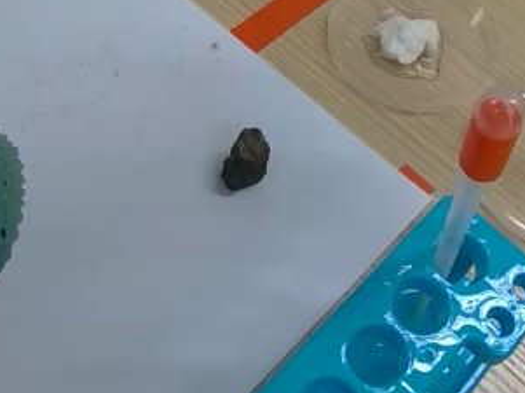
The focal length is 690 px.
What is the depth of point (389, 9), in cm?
39.2
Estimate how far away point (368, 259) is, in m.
0.314
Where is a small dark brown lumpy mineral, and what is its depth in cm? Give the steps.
Pixel: (246, 165)
Edges: (231, 191), (262, 134)
Size in the image = √((262 - 231)² + (191 - 134)²) = 65 px
Physical size ≈ 3.0 cm
Distance from the camera = focal length × physical size / size in the image = 690 × 3.0 / 65 = 31.8 cm
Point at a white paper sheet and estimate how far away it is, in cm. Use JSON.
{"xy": [150, 296], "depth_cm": 29.0}
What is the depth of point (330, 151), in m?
0.340
